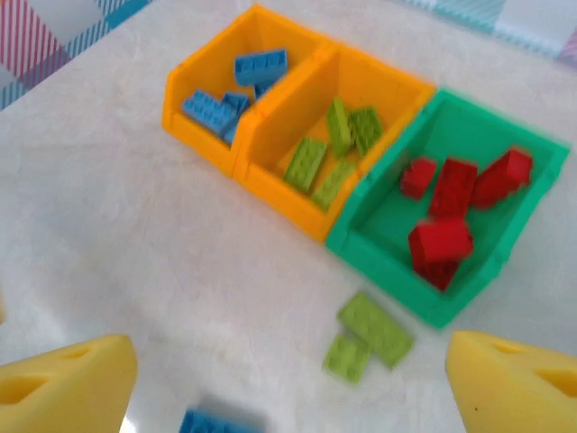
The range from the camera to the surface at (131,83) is 50 cm.
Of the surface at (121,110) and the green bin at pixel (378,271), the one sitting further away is the surface at (121,110).
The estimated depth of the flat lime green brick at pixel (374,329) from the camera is 31 cm.
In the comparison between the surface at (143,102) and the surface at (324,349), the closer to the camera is the surface at (324,349).
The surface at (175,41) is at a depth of 53 cm.
